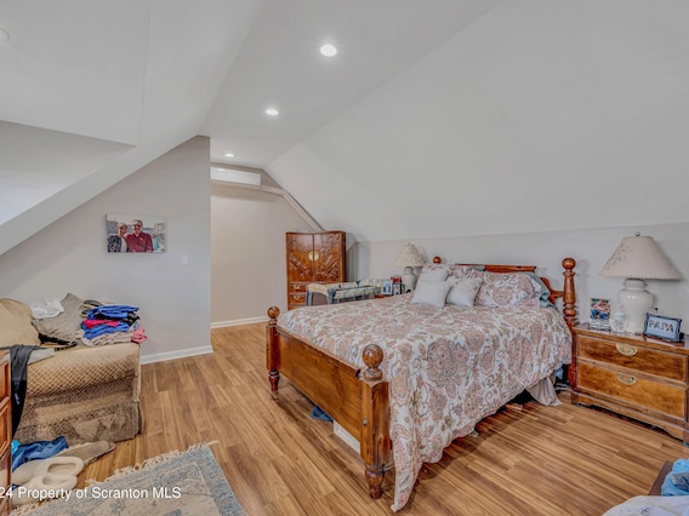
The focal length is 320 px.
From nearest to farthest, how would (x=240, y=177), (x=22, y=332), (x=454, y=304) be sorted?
(x=22, y=332) → (x=454, y=304) → (x=240, y=177)

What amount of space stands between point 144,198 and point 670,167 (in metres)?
4.77

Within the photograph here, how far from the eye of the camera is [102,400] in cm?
221

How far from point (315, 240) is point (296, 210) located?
0.89 m

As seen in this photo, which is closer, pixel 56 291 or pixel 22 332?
pixel 22 332

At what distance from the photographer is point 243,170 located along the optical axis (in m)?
5.48

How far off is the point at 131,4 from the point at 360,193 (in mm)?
3322

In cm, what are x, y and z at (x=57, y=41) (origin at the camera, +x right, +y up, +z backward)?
(-125, 95, -146)

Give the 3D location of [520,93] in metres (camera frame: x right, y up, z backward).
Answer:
(1.23, 1.14, -2.18)

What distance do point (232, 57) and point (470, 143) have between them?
1981 millimetres

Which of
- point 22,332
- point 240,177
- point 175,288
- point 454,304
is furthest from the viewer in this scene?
point 240,177

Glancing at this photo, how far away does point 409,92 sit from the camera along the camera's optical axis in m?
2.64

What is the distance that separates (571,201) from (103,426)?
12.9 feet

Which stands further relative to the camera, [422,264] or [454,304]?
[422,264]

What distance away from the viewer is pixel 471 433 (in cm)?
214

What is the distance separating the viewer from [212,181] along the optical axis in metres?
5.15

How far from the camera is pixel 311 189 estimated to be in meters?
5.21

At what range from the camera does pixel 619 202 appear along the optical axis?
2467 millimetres

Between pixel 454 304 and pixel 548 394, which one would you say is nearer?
pixel 548 394

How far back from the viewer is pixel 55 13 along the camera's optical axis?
4.20 ft

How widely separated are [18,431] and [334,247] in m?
4.04

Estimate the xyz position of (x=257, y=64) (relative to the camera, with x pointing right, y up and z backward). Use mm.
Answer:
(-647, 1457, -2448)

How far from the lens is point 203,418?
250 centimetres
